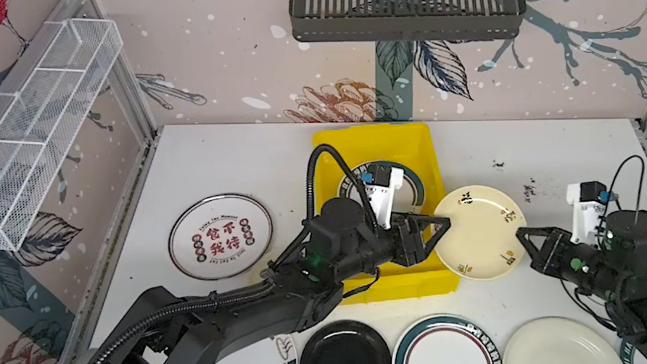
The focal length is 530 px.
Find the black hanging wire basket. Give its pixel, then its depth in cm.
(352, 1), 97.6 cm
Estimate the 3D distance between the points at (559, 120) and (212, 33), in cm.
82.4
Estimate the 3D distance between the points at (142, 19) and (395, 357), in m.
0.832
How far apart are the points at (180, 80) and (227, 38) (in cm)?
16.9
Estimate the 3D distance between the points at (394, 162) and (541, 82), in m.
0.394
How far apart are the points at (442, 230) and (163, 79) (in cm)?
76.7
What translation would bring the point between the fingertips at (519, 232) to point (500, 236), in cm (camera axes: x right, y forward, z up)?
-2.9, 0.9, -0.8
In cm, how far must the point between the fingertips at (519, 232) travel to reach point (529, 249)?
4.3
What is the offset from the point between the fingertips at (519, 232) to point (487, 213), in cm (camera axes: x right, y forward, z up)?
-4.6, 1.8, 2.8
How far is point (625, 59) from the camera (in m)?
1.169
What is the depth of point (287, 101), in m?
1.247
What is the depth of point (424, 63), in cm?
118.1
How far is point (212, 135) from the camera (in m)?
1.252
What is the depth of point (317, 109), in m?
1.262
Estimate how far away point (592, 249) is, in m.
0.724
